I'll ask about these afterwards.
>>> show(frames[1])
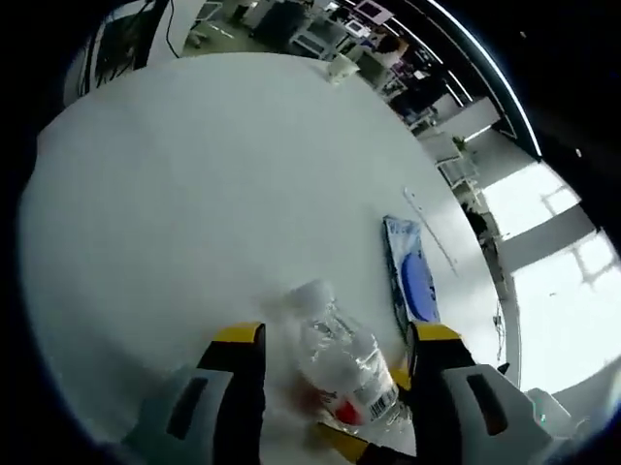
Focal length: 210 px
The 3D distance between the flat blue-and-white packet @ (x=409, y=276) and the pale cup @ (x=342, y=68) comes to 49 centimeters.
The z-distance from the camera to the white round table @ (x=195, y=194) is 14 centimeters.
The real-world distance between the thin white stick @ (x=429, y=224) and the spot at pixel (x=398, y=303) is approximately 27 centimeters.
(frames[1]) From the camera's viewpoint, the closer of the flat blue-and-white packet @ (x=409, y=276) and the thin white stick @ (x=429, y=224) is the flat blue-and-white packet.
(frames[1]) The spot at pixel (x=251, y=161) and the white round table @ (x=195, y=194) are 7 centimeters apart.
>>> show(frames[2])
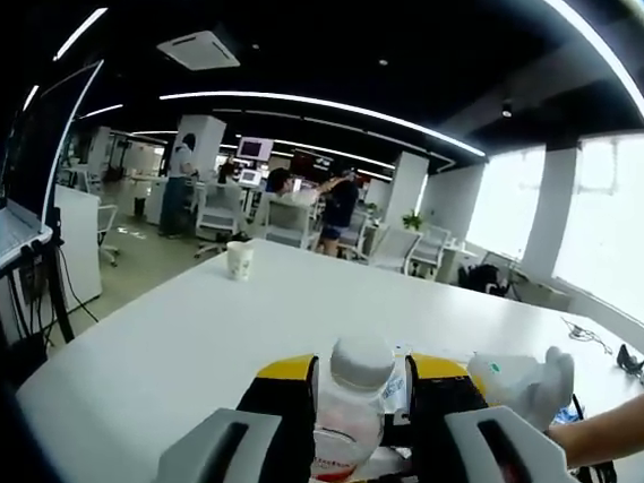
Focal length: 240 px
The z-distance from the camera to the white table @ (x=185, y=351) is 28 centimeters.
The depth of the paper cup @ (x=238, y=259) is 54 centimeters.
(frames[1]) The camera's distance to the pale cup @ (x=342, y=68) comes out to 38 centimeters.
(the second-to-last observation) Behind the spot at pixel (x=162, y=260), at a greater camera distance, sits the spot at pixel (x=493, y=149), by 355 centimeters.
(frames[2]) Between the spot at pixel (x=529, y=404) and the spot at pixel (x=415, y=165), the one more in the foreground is the spot at pixel (x=529, y=404).
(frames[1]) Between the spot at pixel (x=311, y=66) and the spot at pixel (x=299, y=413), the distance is 68 centimeters.
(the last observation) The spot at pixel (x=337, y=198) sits 256 centimeters from the camera.
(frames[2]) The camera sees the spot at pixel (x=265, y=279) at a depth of 60 centimeters.
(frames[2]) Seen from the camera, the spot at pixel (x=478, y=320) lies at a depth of 60 centimeters.
